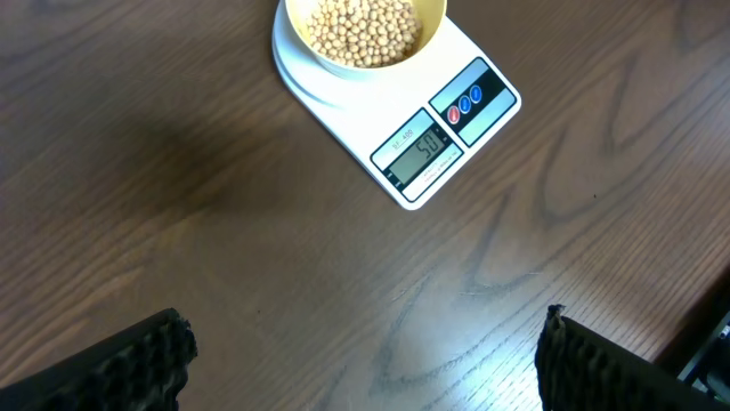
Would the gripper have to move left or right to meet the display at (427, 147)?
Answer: right
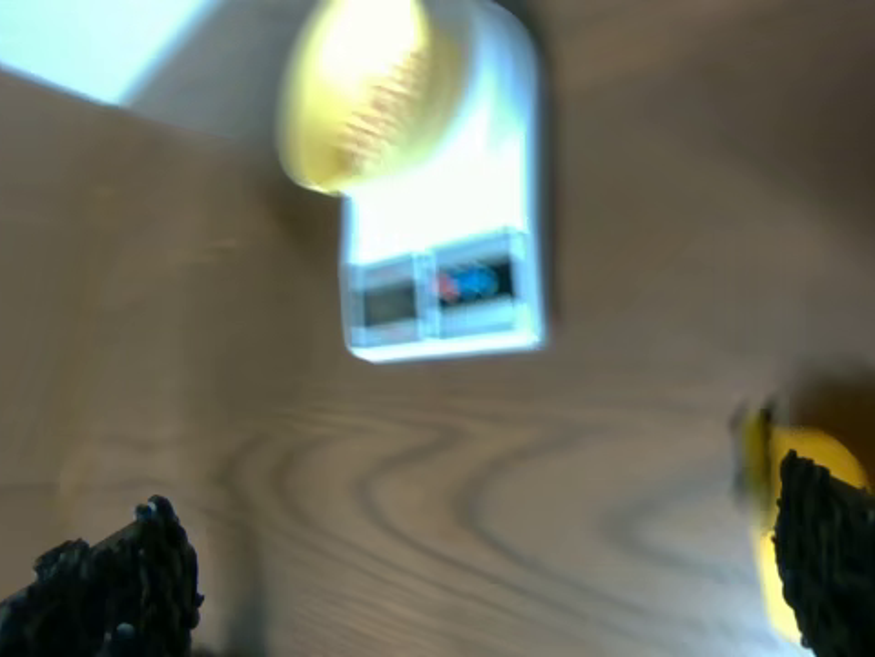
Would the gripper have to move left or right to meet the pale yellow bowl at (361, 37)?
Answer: left
